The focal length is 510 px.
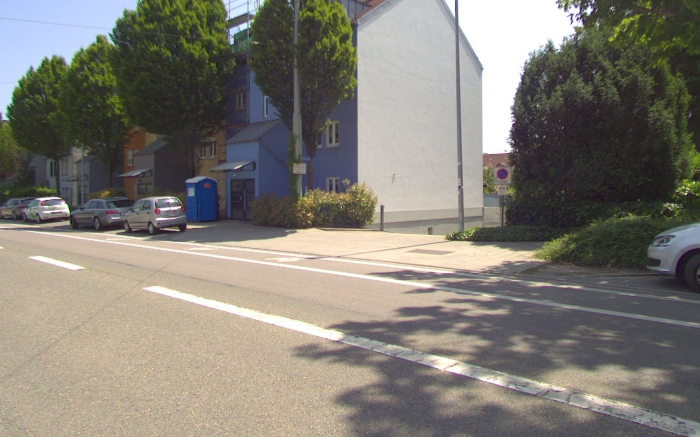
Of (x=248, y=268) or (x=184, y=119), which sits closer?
(x=248, y=268)

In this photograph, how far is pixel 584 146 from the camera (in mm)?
14392

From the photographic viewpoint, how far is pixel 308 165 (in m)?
22.6

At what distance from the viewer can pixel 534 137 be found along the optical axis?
1526 cm

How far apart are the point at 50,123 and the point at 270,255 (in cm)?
3645

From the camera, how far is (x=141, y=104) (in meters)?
26.1

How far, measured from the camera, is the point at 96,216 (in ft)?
80.1

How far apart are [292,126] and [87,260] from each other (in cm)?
1242

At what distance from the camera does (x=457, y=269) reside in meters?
10.6

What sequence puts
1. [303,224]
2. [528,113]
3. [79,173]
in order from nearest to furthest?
[528,113], [303,224], [79,173]

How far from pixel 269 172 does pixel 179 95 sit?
20.4 ft

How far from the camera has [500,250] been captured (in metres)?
13.0

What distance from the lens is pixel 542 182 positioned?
51.7 feet

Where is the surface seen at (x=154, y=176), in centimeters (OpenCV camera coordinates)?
(-1245, -263, 3275)

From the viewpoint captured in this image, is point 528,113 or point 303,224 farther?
point 303,224

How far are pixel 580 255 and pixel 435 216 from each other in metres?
17.5

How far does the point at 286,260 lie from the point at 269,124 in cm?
1545

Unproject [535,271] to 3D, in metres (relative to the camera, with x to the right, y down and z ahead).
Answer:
(3.68, 1.02, 10.01)

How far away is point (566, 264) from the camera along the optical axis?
10685mm

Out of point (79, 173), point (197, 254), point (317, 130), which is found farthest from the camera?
point (79, 173)

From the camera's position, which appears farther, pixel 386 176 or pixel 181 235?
pixel 386 176

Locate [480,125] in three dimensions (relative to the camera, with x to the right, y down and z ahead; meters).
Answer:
(8.33, -5.73, 31.58)

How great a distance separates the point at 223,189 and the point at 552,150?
21.9 meters
